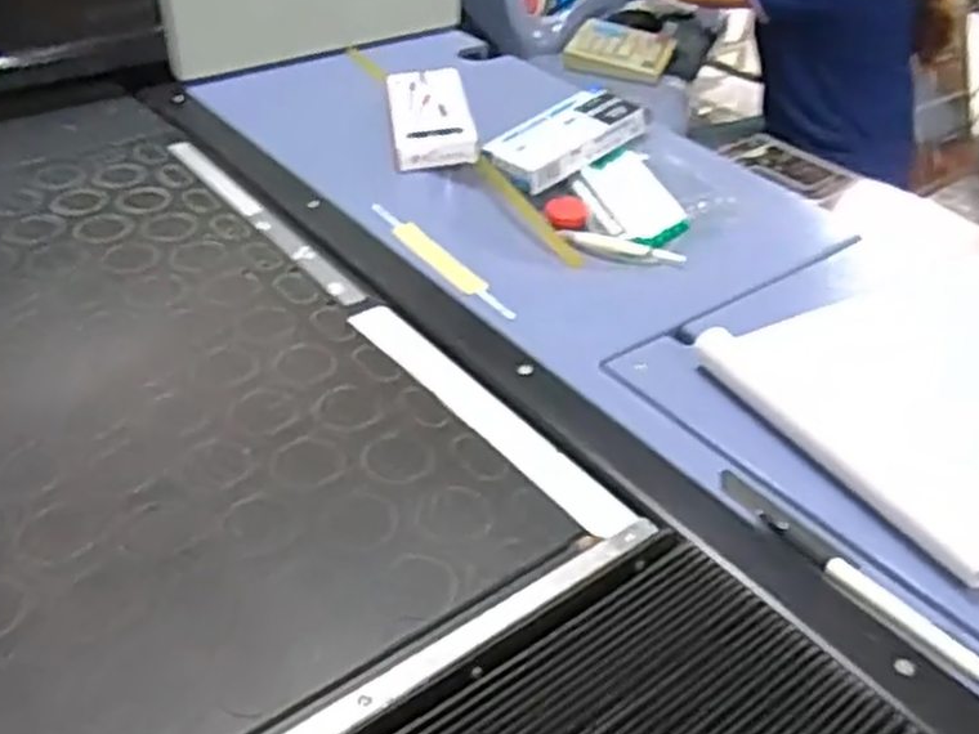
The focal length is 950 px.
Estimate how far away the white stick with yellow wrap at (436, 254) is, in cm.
73.0
